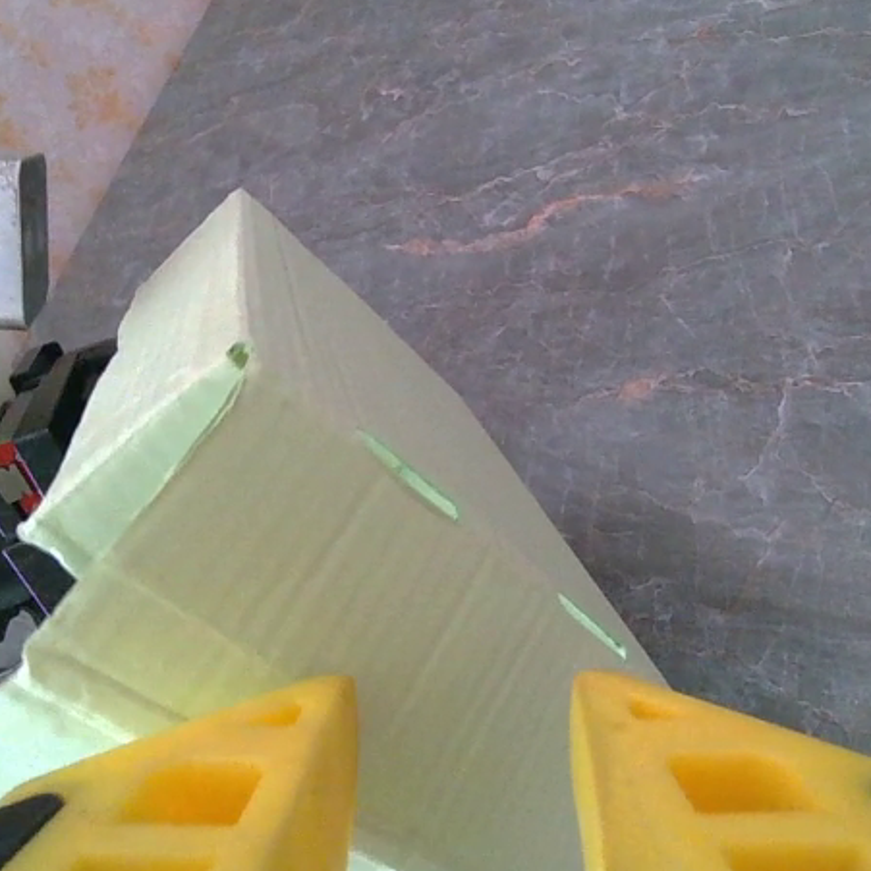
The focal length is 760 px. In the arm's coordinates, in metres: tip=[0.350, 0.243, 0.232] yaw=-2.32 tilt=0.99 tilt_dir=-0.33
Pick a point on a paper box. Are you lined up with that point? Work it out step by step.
Paper box: at (280, 506)
Spot straight below the gripper: (528, 713)
Gap right in the image ≈ -0.013 m
Gap up in the image ≈ 0.022 m
Image right, in the arm's axes = (cos(yaw), sin(yaw)) = (cos(-2.32), sin(-2.32)) = (-0.681, -0.732)
Image up, in the arm's axes = (-sin(yaw), cos(yaw)) = (0.732, -0.681)
Move = gap right × image right + gap up × image up = -0.013 × (-0.681, -0.732) + 0.022 × (0.732, -0.681) = (0.025, -0.005) m
Goal = tip + move = (0.350, 0.243) + (0.025, -0.005) = (0.375, 0.238) m
Distance to move = √(0.025² + (-0.005)²) = 0.025 m
Lined up (within 0.02 m)? 0.025 ≥ 0.02, so no
